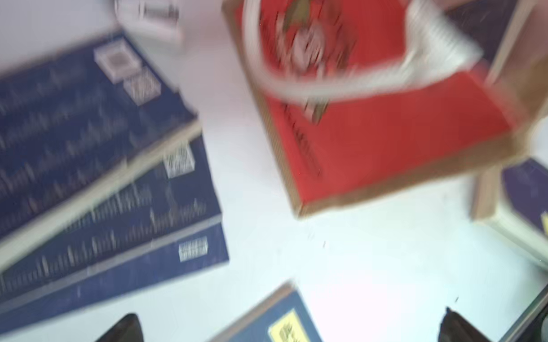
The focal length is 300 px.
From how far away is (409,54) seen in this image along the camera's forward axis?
13.5cm

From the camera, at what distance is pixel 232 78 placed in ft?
1.133

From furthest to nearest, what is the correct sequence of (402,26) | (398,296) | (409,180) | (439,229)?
(439,229), (398,296), (409,180), (402,26)

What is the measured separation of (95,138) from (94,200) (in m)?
0.048

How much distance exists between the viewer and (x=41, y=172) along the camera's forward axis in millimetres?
239

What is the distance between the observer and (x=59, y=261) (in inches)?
9.71

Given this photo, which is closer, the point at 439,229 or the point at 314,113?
the point at 314,113

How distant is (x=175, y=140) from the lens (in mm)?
280

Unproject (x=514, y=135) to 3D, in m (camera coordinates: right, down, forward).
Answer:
(0.103, -0.014, 0.124)

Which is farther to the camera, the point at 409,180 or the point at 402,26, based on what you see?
the point at 409,180

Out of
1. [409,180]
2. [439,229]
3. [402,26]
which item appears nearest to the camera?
[402,26]

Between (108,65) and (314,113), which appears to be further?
(108,65)

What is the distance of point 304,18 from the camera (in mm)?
231

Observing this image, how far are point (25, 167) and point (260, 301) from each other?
0.228m

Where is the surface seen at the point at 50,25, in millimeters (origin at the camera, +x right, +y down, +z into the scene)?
(-218, -133, 301)

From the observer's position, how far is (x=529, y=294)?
419 millimetres

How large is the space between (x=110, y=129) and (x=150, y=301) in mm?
149

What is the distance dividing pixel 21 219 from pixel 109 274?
0.076 metres

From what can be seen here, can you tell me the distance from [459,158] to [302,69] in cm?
15.0

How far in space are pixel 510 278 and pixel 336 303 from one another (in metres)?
0.277

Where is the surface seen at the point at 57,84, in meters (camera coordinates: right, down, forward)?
(-0.188, -0.071, 0.270)

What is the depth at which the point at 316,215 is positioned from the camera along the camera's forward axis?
1.127ft

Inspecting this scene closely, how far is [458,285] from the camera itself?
0.385m
